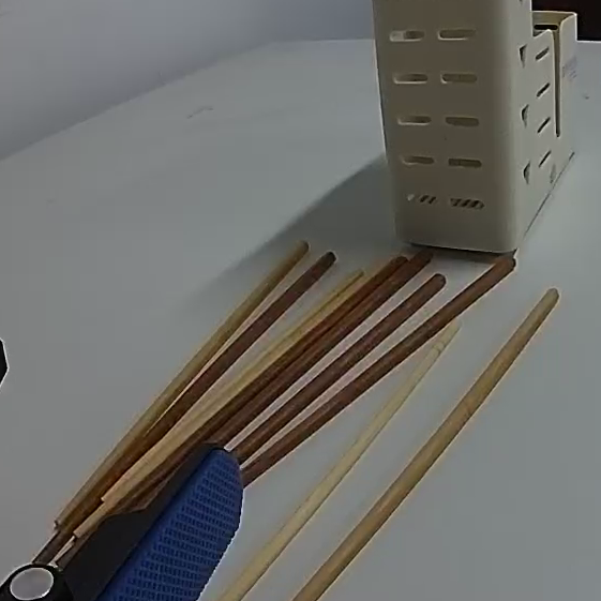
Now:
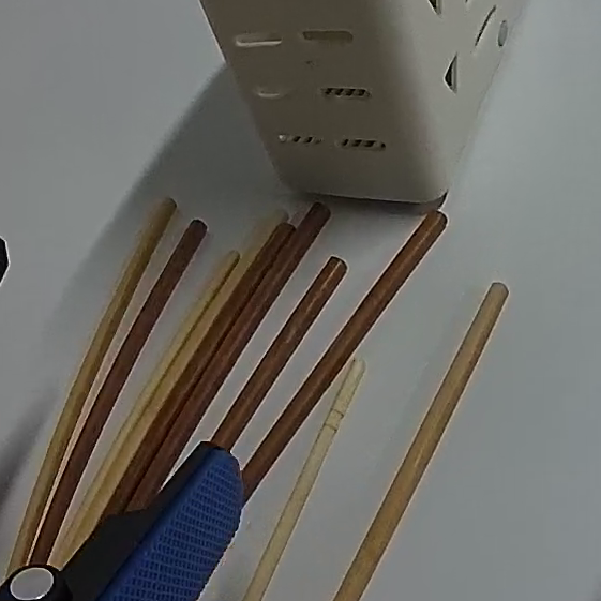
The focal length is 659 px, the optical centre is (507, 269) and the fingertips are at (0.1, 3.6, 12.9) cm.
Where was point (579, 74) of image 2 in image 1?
out of view
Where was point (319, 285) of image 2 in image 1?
[423, 289]
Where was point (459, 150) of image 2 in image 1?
[524, 229]
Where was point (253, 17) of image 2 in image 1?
[415, 104]
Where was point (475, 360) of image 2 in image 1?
[528, 338]
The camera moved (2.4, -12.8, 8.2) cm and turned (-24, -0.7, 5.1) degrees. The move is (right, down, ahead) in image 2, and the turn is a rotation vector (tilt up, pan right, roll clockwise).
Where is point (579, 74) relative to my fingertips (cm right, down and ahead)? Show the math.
In image 1: out of view, so can't triangulate
Depth by eye ≈ 28.3 cm
Right of the camera ≈ 3.2 cm
Down from the camera ≈ -8.7 cm
From the fingertips = (right, down, depth) - fingertips = (3.2, -8.7, 28.3) - (0.1, 3.6, 12.9) = (3.1, -12.3, 15.4) cm
Between the fingers? no
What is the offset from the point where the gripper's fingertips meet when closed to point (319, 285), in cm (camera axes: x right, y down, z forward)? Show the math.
In image 1: (423, 289)
Lens distortion: small
With the camera's turn undone = (423, 289) rotated by (24, 0.7, -5.1) degrees = (414, 8)
Parallax in y = 8 - 285 = -277 px
Pixels from centre = 8 - 269 = -261 px
Depth = (focal length × move down - pixels from centre × move ahead) / parallax = (659 × (-12.8) - (-261) × 8.2) / (-277) = (-8435.2 - (-2140.2)) / (-277) = -6295 / (-277) = 22.7 cm
Right of the camera = (x - centre x) × depth / focal length = (319 - 507) × 22.7 / 659 = -6.5 cm
Down from the camera = (y - centre y) × depth / focal length = (285 - 269) × 22.7 / 659 = 0.6 cm
From the fingertips = (right, down, depth) - fingertips = (-6.5, 0.6, 22.7) - (0.1, 3.6, 12.9) = (-6.6, -3.0, 9.8) cm
Between the fingers? no
